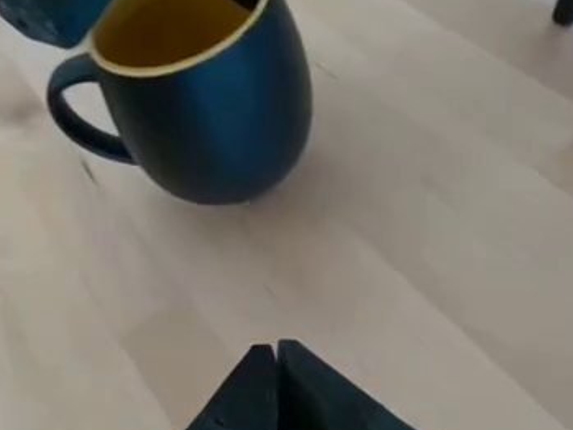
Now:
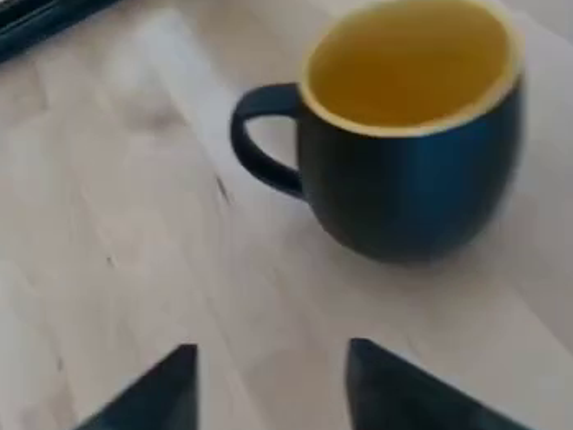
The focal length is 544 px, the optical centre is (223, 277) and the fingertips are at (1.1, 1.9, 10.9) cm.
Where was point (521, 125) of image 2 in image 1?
[295, 43]
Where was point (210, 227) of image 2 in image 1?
[79, 209]
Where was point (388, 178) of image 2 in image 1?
[186, 117]
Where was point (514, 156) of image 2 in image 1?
[300, 75]
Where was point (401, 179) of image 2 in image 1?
[197, 116]
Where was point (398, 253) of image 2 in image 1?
[225, 193]
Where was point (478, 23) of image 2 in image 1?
out of view
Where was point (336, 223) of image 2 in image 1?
[166, 178]
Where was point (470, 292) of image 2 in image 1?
[301, 225]
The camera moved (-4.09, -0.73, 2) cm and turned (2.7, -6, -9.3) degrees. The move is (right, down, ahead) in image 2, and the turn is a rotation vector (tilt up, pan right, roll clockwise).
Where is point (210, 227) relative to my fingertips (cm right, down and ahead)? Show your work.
Match in image 1: (79, 209)
Lens distortion: small
Without the rotation = (79, 209) rotated by (-2.7, 6, 9.3) degrees = (149, 219)
Parallax in x = 149 − 210 = -61 px
Pixels from centre = 149 − 223 = -74 px
Depth = (focal length × move right − pixels from centre × move ahead) ÷ parallax = (544 × (-4.09) − (-74) × 2) ÷ (-61) = (-2224.96 − (-148)) ÷ (-61) = -2076.96 ÷ (-61) = 34.0 cm
Right of the camera = (x − centre x) × depth ÷ focal length = (210 − 223) × 34.0 ÷ 544 = -0.8 cm
Down from the camera = (y − centre y) × depth ÷ focal length = (227 − 277) × 34.0 ÷ 544 = -3.1 cm
From the fingertips = (right, down, depth) − fingertips = (-0.8, -3.1, 34.0) − (1.1, 1.9, 10.9) = (-1.9, -5.0, 23.1) cm
Is that point where the fingertips would close? no
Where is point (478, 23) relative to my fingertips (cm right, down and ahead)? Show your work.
Match in image 1: out of view, so can't triangulate
Depth by eye ≈ 22.7 cm
Right of the camera ≈ 10.8 cm
Down from the camera ≈ -10.7 cm
From the fingertips = (right, down, depth) − fingertips = (10.8, -10.7, 22.7) − (1.1, 1.9, 10.9) = (9.7, -12.6, 11.8) cm
Is that point where the fingertips would close? no
